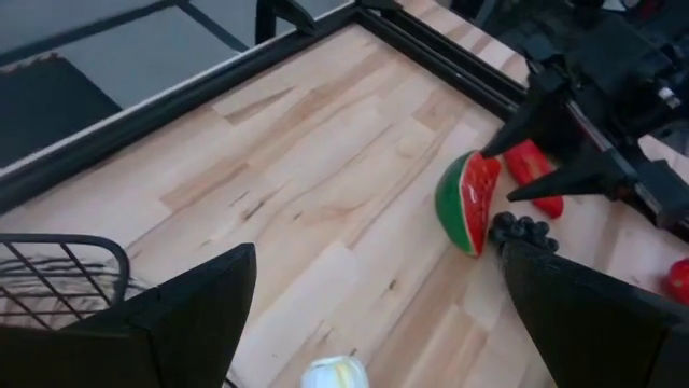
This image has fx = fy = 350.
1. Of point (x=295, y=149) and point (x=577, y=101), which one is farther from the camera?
Point (x=295, y=149).
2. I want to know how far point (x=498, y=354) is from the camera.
33.0 cm.
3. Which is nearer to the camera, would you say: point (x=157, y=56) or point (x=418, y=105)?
Point (x=418, y=105).
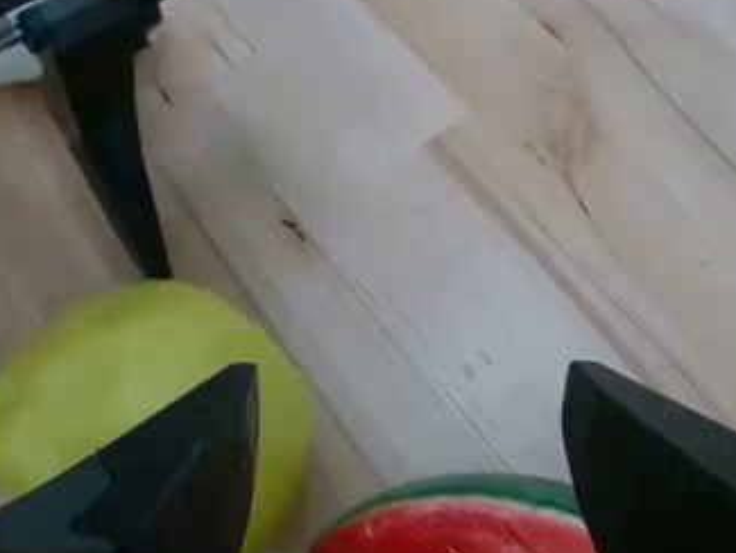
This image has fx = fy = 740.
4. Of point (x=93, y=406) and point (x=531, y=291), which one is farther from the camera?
Point (x=531, y=291).
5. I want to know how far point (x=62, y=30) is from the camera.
17.0 cm.
